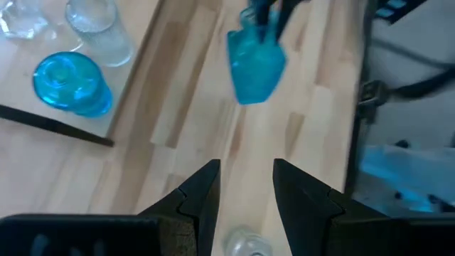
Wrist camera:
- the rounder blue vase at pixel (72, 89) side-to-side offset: 180 millimetres left
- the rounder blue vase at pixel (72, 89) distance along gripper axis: 149 millimetres
